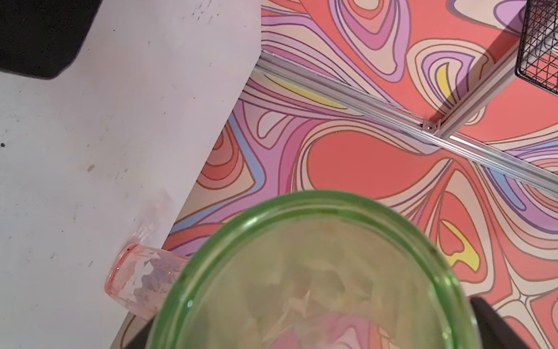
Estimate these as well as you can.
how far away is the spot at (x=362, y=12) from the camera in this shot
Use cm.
~59.7 cm

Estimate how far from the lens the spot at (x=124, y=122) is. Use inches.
~14.5 in

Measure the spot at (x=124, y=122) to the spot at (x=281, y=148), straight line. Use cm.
~43.3 cm

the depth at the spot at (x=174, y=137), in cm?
~50.2 cm

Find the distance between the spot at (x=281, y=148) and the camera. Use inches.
~30.4 in

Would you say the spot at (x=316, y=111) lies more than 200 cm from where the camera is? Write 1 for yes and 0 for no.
0

